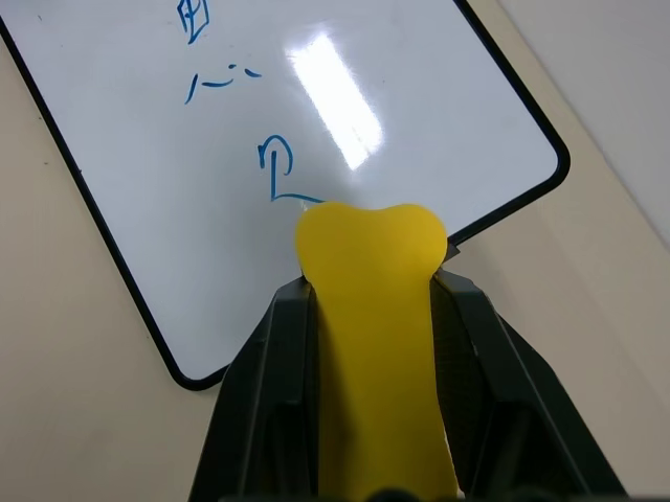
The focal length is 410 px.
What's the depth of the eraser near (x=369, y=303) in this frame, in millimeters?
The depth is 89 millimeters.

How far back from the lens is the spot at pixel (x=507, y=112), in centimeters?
I'd estimate 18.4 centimeters.

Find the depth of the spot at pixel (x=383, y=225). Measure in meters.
Roughly 0.091 meters.

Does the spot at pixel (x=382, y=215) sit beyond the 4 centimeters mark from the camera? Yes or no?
yes

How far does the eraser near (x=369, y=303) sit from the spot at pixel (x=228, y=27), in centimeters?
Around 16.9 centimeters, point to point.

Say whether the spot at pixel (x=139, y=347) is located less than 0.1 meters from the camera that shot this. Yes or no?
no

